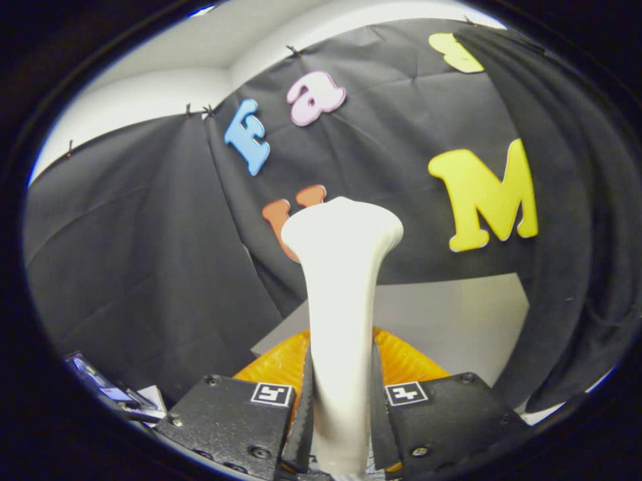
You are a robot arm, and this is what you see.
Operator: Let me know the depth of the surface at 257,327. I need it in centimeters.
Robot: Approx. 91.1 centimeters.
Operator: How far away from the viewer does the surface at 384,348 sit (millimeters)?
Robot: Approx. 105 millimeters.
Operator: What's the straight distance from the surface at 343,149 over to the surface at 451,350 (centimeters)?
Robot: Approx. 65.5 centimeters.
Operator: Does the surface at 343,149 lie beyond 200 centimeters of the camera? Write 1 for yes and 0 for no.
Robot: 0
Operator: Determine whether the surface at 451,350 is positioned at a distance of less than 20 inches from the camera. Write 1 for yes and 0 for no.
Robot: 1
